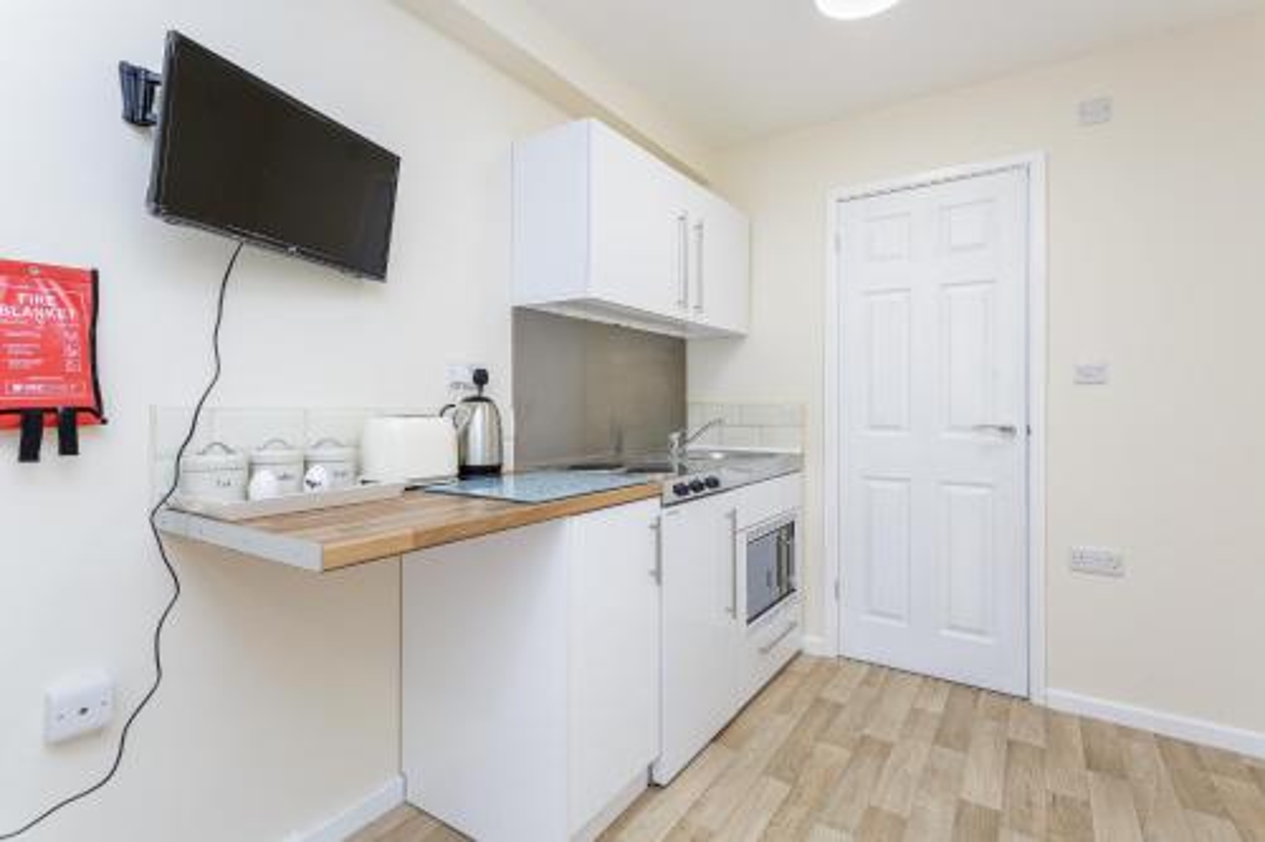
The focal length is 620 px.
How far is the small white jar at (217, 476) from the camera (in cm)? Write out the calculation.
Edges: (180, 472), (248, 472)
Real size ≈ 14.8 cm
Size in the image = 248 - 180 = 68 px
Distance = focal length × real size / size in the image = 620 × 14.8 / 68 = 134.9 cm
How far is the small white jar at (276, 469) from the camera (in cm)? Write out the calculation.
Edges: (275, 438), (275, 498)
Real size ≈ 13.9 cm
Size in the image = 498 - 438 = 60 px
Distance = focal length × real size / size in the image = 620 × 13.9 / 60 = 143.6 cm
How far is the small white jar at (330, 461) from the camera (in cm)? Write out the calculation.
Edges: (304, 464), (357, 464)
Real size ≈ 13.4 cm
Size in the image = 357 - 304 = 53 px
Distance = focal length × real size / size in the image = 620 × 13.4 / 53 = 156.8 cm
